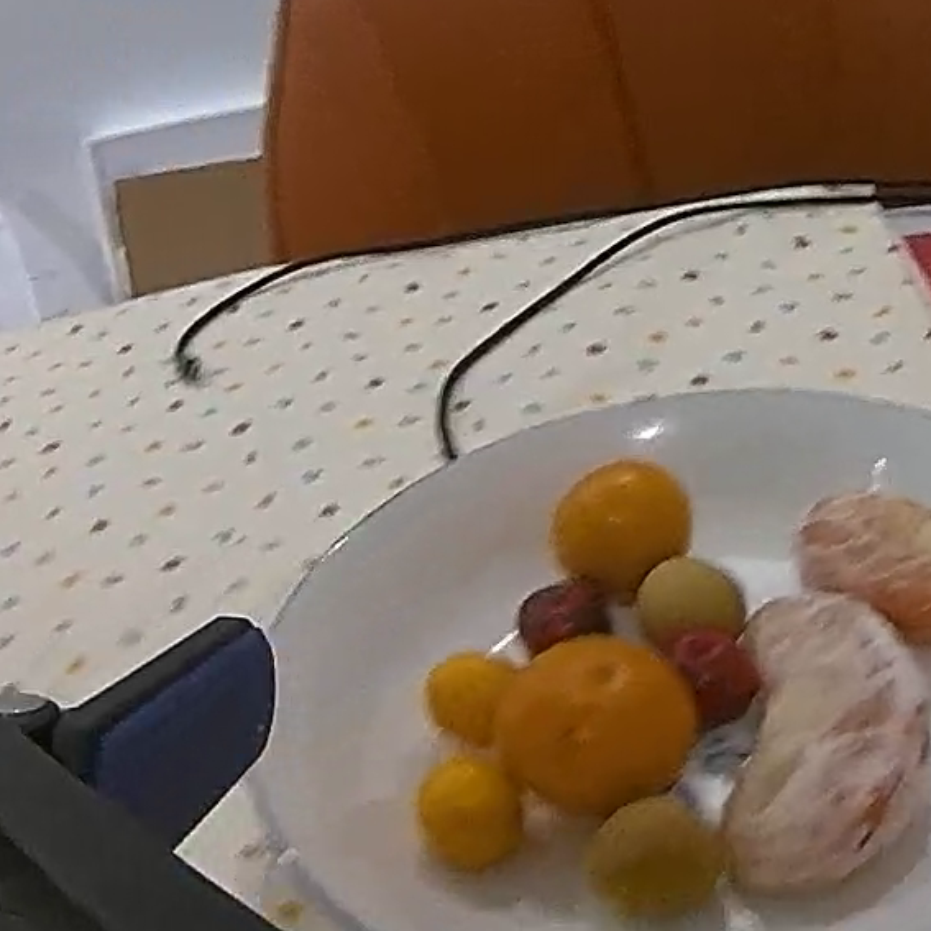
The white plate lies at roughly 32 cm from the camera.
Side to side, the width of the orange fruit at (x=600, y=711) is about 4 cm.
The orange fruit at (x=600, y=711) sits 25 cm from the camera.
